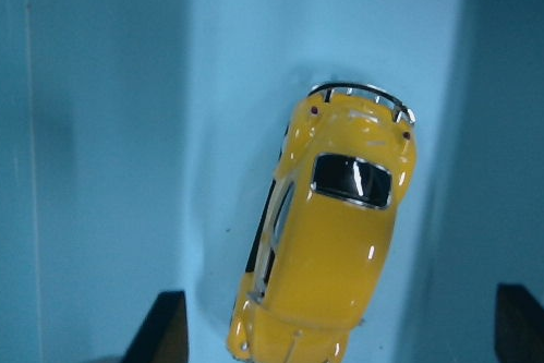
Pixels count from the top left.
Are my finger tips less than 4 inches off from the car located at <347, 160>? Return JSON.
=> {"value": true}
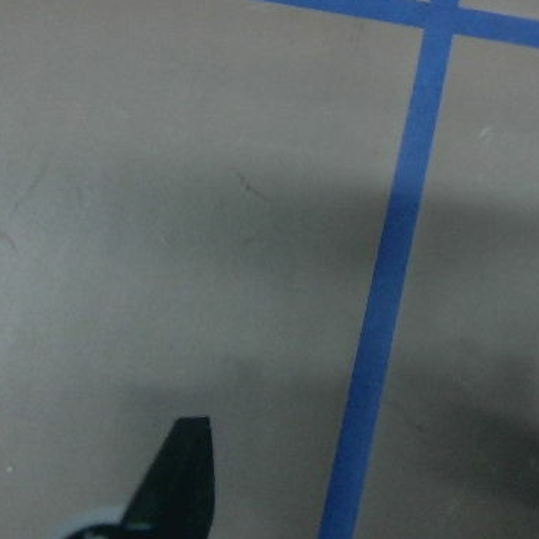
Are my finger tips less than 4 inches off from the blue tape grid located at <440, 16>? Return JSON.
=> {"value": false}
